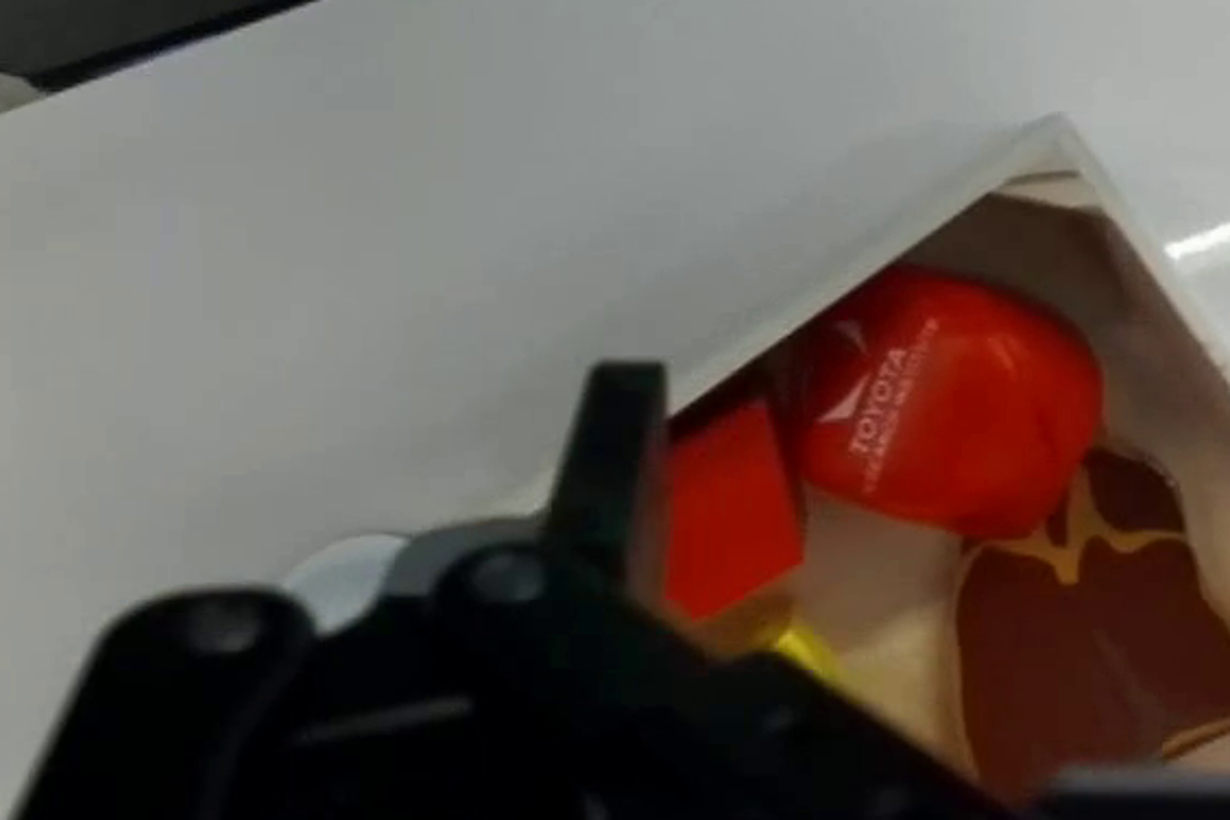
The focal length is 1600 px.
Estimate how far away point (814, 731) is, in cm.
9.1
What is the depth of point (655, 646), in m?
0.11
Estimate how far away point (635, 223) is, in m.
0.34
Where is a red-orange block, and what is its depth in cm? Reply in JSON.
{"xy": [731, 511], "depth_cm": 29.7}
